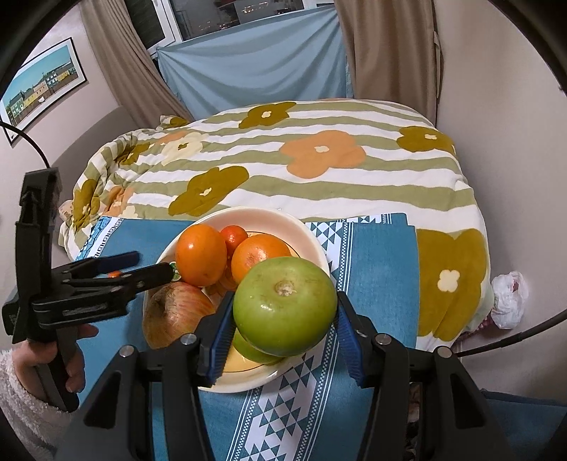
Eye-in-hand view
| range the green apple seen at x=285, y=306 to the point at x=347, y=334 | 3 cm |
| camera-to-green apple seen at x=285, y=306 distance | 9 cm |
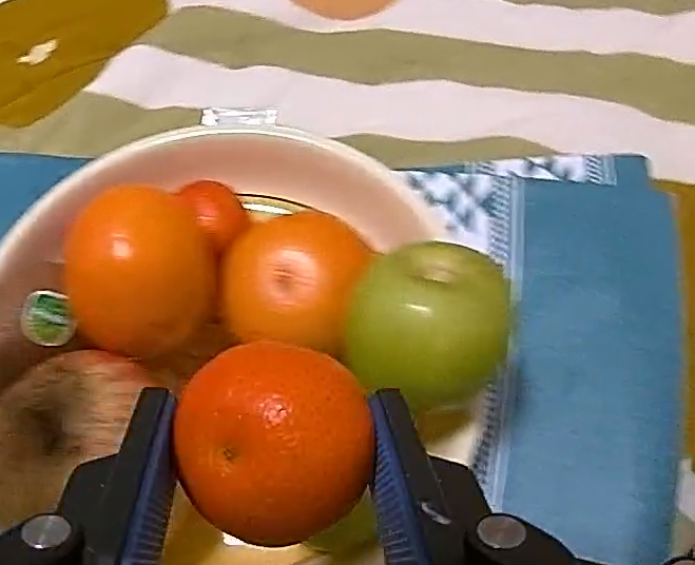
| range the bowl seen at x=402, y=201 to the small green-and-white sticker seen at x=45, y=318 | 14 cm |
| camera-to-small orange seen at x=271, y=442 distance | 10 cm |
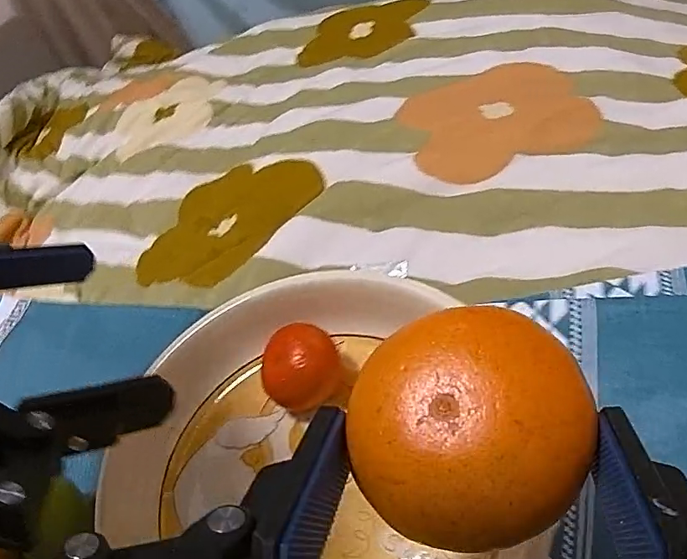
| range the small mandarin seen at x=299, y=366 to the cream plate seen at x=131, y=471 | 10 cm |
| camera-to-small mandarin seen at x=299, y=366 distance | 22 cm |
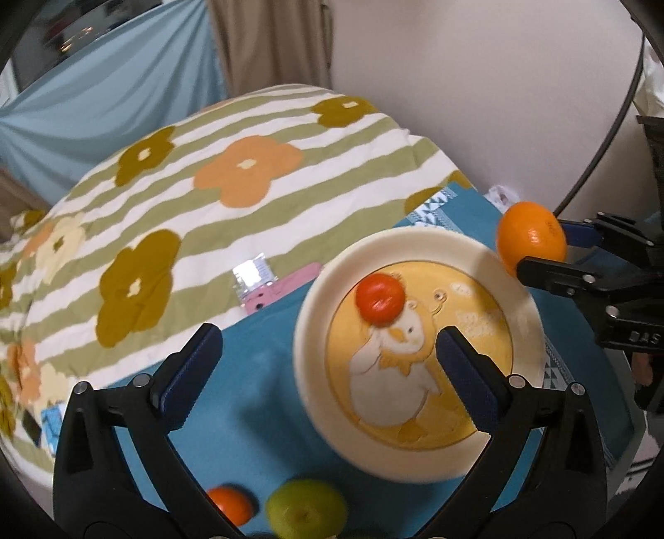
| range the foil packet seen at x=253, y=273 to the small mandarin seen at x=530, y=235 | 41 cm |
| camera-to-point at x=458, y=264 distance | 21 cm |
